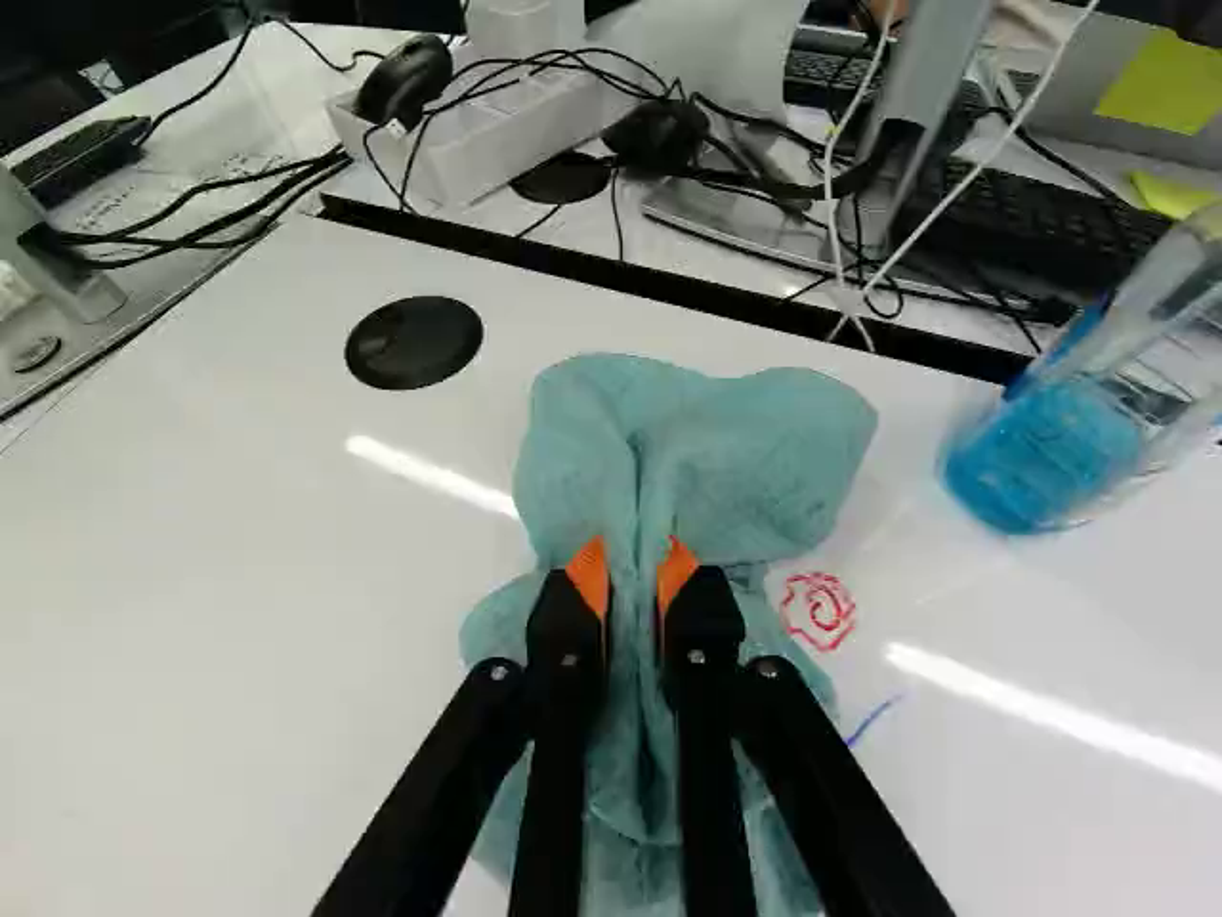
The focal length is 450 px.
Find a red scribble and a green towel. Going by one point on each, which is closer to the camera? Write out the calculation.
Red scribble: pixel (821, 619), depth ≈ 21.1 cm
Green towel: pixel (642, 449), depth ≈ 18.1 cm
Comparison: 18.1 < 21.1
Closer to the camera: green towel
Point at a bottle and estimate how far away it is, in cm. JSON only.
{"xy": [1121, 400], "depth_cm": 16.5}
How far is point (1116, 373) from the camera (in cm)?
16.3
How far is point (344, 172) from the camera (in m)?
0.415
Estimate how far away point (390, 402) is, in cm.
27.9
